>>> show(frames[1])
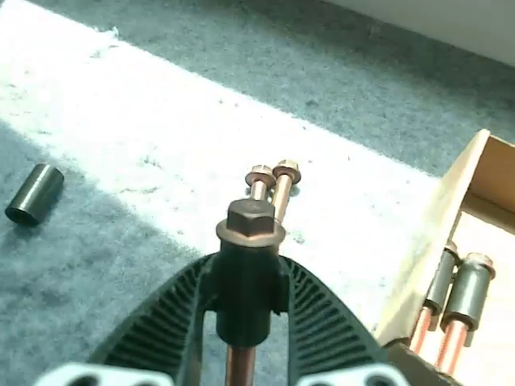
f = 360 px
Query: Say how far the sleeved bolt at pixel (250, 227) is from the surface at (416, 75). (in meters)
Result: 0.309 meters
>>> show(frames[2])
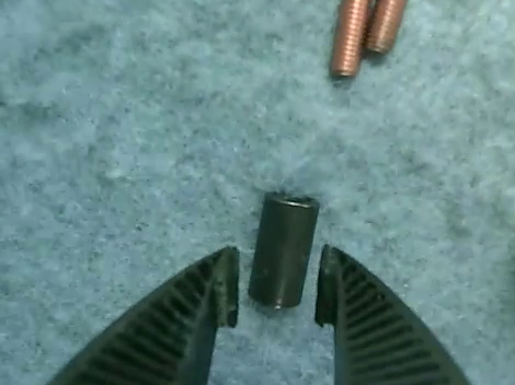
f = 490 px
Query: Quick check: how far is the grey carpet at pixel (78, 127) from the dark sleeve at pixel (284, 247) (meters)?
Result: 0.077 meters
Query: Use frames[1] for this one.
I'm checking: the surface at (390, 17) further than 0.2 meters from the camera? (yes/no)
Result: yes
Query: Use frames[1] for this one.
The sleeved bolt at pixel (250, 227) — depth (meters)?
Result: 0.101 meters
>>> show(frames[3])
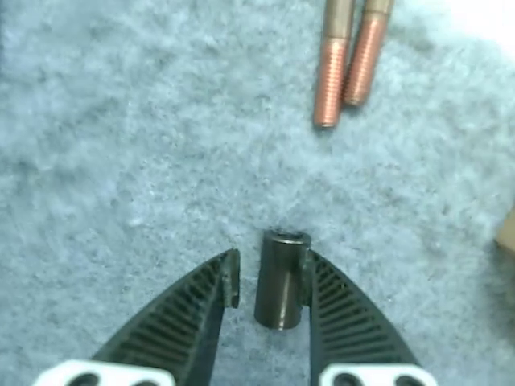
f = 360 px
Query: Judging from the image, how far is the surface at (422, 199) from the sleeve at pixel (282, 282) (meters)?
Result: 0.060 meters
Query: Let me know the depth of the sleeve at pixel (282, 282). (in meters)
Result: 0.125 meters
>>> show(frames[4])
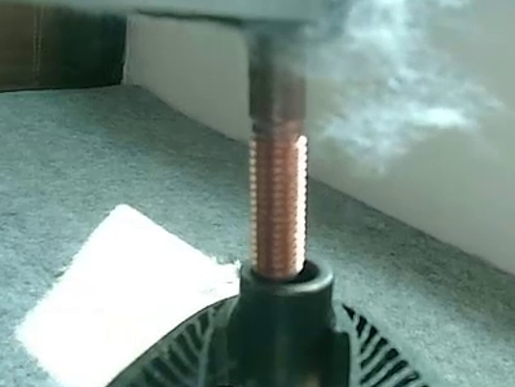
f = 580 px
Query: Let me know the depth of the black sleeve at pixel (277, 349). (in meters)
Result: 0.111 meters
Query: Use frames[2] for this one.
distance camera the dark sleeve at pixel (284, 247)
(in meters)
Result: 0.151 meters
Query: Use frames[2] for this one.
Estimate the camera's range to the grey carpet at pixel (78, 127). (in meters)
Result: 0.162 meters
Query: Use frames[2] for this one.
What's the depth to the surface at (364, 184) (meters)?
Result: 0.160 meters
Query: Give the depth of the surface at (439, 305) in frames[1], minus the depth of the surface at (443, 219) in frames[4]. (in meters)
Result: -0.322 meters
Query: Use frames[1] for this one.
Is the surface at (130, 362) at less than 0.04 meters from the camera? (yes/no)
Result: no
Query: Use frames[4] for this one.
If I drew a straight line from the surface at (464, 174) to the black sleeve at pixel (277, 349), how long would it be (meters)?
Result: 0.418 meters
